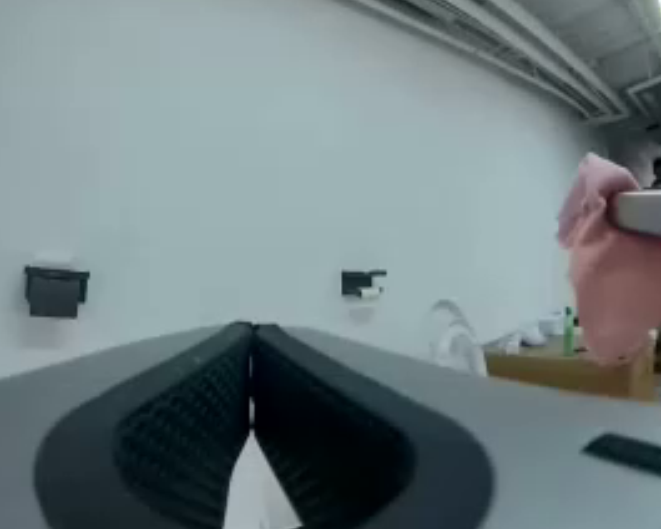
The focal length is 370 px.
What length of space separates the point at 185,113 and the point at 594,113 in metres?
4.66

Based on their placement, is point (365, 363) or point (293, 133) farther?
point (293, 133)

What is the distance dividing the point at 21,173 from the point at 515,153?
3.02 m

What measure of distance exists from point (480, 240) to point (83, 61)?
222.0cm

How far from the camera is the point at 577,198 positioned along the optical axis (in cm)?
27.8

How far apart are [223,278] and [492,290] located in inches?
66.97

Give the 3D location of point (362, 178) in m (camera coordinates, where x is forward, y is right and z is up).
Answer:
(1.692, 0.153, 0.379)

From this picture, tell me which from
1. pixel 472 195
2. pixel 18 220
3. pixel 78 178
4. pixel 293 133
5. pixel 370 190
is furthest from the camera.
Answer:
pixel 472 195

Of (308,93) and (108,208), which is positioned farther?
(308,93)

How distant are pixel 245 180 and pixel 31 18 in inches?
38.16

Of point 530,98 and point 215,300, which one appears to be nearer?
point 215,300

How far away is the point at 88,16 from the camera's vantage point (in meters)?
0.92

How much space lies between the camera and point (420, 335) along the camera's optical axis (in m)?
1.89

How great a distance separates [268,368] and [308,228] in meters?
1.39

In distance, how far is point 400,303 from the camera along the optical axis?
1.81m

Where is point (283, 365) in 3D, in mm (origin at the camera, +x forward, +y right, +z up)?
(104, -12, -27)

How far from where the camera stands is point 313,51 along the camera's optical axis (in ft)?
5.08

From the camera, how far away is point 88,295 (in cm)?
99.5

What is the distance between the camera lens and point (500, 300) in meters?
2.38

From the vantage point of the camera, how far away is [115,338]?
3.445 feet

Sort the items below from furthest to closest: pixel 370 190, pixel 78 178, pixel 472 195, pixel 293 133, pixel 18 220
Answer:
pixel 472 195 → pixel 370 190 → pixel 293 133 → pixel 78 178 → pixel 18 220

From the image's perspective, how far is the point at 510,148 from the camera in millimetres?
2668

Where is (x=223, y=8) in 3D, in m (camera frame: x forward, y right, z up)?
(1.255, -0.413, 1.038)
